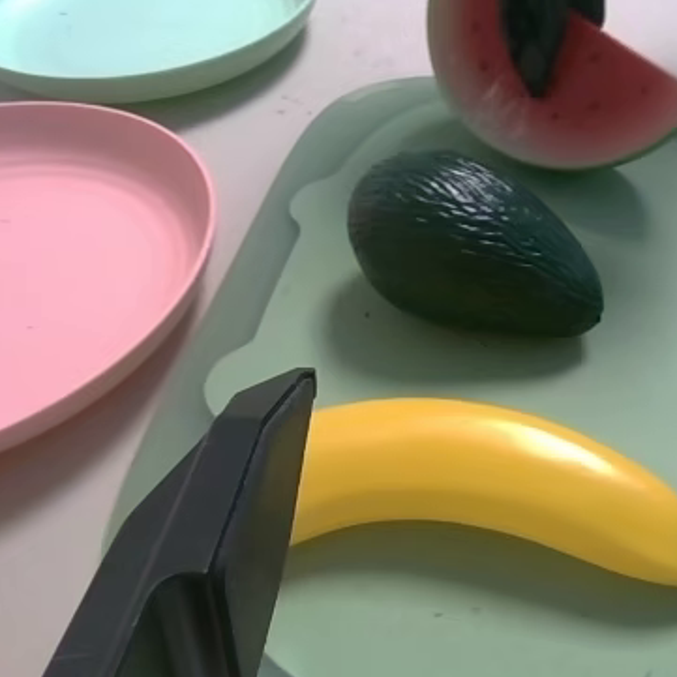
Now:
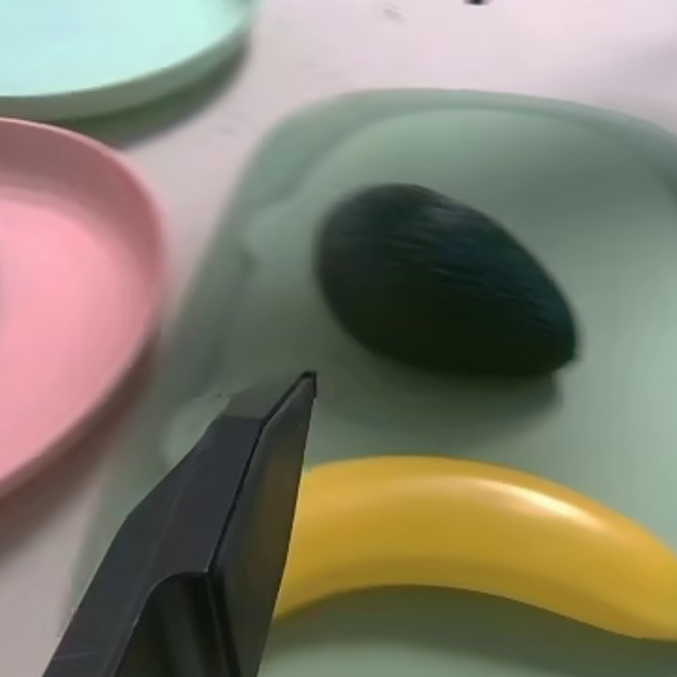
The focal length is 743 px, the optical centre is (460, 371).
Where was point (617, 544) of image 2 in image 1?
[625, 487]
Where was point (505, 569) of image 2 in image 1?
[513, 505]
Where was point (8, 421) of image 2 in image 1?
[68, 366]
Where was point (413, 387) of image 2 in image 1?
[442, 347]
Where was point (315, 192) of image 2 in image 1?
[361, 168]
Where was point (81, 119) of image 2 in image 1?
[146, 100]
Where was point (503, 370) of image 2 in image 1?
[527, 330]
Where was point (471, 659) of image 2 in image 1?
[482, 596]
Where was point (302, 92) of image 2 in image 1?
[354, 78]
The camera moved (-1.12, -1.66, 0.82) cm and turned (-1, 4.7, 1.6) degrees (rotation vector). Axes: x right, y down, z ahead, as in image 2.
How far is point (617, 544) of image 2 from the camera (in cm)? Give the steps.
Match in image 1: (625, 487)
Lens distortion: small
Corrected for the turn = (625, 487) rotated by (1, -4.7, -1.6) degrees = (565, 468)
Disparity in y = 468 - 544 = -76 px
Pixels from centre = 468 - 371 = 97 px
Depth = (focal length * move down - pixels from centre * move ahead) / disparity = (743 * (-1.66) - 97 * 0.82) / (-76) = (-1233.38 - 79.54) / (-76) = -1312.92 / (-76) = 17.3 cm
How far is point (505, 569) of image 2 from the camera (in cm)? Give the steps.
Match in image 1: (513, 505)
Lens distortion: small
Corrected for the turn = (513, 505) rotated by (1, -4.7, -1.6) degrees = (455, 491)
Disparity in y = 491 - 569 = -78 px
Pixels from centre = 491 - 371 = 120 px
Depth = (focal length * move down - pixels from centre * move ahead) / disparity = (743 * (-1.66) - 120 * 0.82) / (-78) = (-1233.38 - 98.4) / (-78) = -1331.78 / (-78) = 17.1 cm
